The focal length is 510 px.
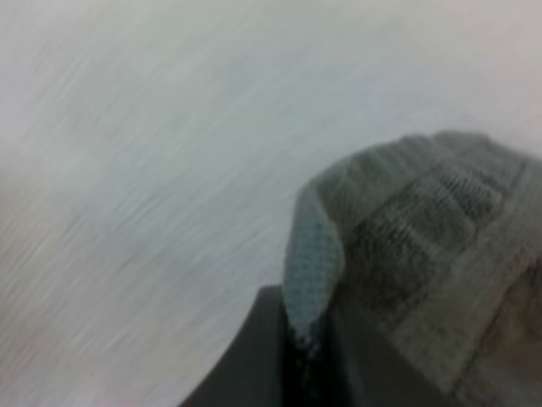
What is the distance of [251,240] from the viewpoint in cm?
35.6

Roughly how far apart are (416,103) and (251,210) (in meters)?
0.140

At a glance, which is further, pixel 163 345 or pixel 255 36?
pixel 255 36

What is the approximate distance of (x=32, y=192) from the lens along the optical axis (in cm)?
39.4

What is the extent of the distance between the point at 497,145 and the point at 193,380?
0.254 m

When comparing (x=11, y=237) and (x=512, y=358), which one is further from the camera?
(x=11, y=237)

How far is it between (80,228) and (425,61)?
11.01 inches

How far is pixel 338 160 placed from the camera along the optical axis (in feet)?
1.194

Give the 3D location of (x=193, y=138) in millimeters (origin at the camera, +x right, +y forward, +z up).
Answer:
(-63, 388, 55)

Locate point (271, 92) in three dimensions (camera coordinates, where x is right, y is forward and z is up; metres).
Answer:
(-0.004, 0.389, 0.089)

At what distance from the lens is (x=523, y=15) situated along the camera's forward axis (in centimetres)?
37.7

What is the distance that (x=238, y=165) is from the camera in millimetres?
375

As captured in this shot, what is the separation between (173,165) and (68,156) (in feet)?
0.280

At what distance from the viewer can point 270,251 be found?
351 mm

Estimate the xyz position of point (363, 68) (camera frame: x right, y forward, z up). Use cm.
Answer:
(6.4, 38.4, 10.6)

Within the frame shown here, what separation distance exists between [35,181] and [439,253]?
300 mm

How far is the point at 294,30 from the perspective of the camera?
403 millimetres

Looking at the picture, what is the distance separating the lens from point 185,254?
361mm

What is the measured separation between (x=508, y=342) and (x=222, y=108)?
256 mm

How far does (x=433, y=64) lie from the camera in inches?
14.80

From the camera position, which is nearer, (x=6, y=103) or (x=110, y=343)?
(x=110, y=343)
